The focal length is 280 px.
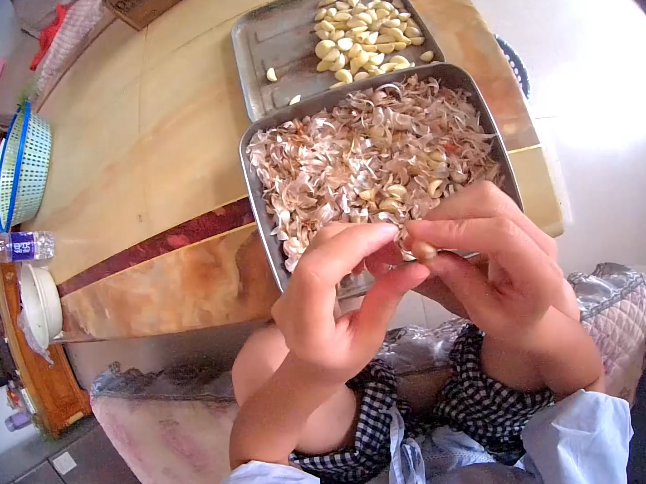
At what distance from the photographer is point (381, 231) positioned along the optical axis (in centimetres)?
10.9

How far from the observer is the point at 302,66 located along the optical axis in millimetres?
295

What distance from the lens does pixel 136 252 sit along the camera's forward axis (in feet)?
1.17

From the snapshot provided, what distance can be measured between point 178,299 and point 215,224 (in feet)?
0.42

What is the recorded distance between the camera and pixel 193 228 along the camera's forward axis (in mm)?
331

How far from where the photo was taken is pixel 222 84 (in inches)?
12.51

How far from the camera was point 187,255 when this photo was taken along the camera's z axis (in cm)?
33.7

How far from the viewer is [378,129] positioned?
0.862 feet

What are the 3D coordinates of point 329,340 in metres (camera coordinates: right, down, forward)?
(0.002, 0.041, 0.112)

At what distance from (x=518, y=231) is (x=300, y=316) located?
97 mm

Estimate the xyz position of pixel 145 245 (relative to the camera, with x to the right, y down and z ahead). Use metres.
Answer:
(-0.261, 0.005, 0.351)

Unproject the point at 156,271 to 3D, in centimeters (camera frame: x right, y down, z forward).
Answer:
(-24.2, 4.2, 35.1)

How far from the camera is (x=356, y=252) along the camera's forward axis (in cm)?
10.3

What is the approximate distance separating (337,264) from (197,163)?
31.0cm

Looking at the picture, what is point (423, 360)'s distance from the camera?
465mm
